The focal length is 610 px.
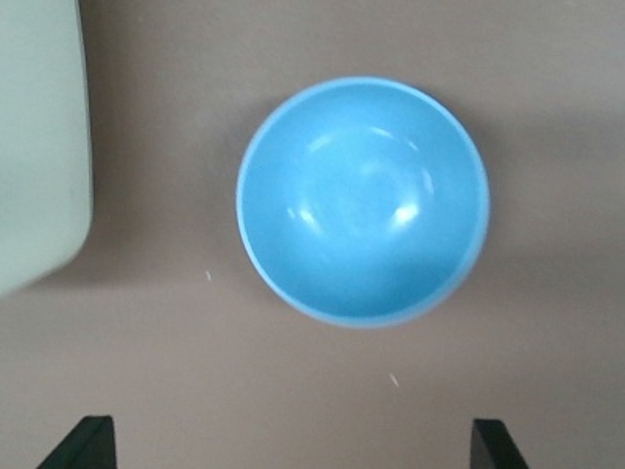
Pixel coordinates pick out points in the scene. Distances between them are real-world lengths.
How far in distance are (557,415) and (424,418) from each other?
87mm

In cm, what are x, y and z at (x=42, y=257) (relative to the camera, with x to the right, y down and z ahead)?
(-14.0, 1.2, 31.8)

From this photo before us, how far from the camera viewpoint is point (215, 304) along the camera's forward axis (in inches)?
15.50

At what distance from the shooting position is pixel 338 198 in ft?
1.17

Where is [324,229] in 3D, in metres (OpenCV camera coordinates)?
(0.008, -0.003, 0.361)

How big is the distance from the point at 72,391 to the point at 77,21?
23.8 centimetres

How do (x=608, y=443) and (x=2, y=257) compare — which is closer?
(x=2, y=257)

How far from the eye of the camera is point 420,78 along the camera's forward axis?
0.36 m

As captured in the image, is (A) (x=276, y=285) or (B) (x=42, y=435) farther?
(B) (x=42, y=435)

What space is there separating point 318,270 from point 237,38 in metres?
0.15

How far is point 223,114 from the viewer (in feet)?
1.22

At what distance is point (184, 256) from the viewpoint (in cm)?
38.9

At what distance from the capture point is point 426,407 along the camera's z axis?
15.63 inches

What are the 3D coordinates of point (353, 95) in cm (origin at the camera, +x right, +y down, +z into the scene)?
(2.2, -7.4, 32.1)

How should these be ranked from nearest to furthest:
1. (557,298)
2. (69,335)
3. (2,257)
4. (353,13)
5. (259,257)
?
(2,257) < (259,257) < (353,13) < (557,298) < (69,335)

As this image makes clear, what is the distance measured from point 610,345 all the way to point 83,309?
34.1cm

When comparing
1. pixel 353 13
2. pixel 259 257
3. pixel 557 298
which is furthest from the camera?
pixel 557 298

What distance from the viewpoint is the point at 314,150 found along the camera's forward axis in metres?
0.35

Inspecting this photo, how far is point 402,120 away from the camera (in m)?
0.33

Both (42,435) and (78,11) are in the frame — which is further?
(42,435)

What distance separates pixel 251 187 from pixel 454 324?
0.523ft

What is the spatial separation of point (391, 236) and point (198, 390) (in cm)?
16.7

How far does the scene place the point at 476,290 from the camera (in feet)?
1.25
